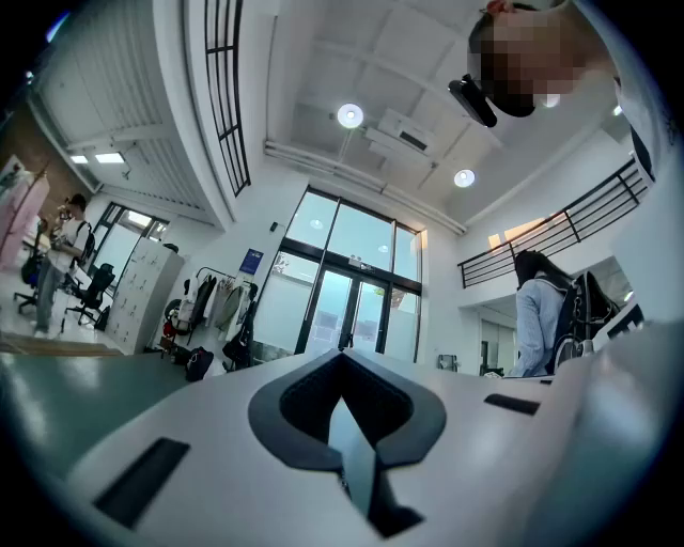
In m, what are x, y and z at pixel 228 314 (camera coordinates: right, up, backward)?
(-1.419, -0.552, -1.810)

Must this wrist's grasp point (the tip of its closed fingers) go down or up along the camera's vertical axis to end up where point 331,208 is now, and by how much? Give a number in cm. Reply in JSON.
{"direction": "up", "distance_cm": 152.6}

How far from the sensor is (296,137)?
335.8cm

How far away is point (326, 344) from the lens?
2.73 metres

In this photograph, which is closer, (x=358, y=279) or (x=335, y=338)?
(x=335, y=338)

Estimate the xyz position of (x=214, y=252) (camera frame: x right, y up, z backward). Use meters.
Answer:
(-2.073, 0.319, -2.303)

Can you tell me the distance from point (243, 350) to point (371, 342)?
2.23 metres

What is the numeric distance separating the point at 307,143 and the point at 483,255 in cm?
523.5

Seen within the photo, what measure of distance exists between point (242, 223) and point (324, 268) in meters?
1.75

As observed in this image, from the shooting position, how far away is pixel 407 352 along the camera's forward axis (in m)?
3.06

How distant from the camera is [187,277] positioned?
2.04 meters

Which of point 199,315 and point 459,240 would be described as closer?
point 199,315

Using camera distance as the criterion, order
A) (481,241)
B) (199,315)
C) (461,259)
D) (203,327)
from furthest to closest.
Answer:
(461,259) > (481,241) > (203,327) > (199,315)

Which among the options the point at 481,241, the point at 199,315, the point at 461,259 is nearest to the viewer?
the point at 199,315

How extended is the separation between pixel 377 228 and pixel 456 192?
2.51 meters

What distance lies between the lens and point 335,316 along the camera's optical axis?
291.4 cm

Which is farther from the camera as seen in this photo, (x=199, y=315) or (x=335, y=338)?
(x=335, y=338)

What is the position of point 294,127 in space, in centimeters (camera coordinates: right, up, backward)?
(-108.4, 353.8, -311.2)

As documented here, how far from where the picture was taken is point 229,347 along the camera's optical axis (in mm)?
1756

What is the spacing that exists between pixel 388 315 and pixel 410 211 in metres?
2.75

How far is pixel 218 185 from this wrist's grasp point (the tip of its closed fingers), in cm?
277.1

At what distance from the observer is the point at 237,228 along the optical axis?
256.1 cm

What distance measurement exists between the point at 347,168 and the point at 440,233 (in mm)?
3040

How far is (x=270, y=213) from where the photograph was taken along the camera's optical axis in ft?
9.40

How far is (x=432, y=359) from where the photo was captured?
2.79 meters

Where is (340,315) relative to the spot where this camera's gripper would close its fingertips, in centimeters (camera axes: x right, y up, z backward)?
(2.2, -76.6, -283.5)

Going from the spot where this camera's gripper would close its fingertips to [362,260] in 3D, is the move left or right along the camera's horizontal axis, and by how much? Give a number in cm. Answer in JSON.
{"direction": "right", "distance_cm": 50.4}
